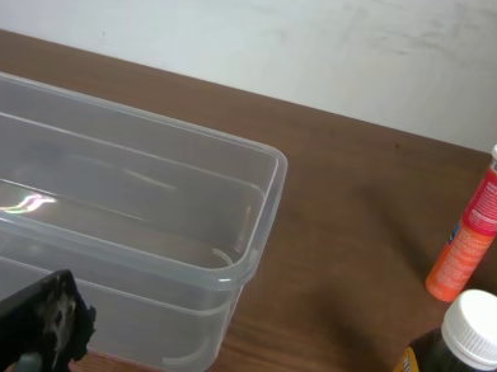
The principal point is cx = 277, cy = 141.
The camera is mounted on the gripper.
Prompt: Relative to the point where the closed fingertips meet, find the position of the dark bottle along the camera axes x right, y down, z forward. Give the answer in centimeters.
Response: (8.2, 5.4, 8.3)

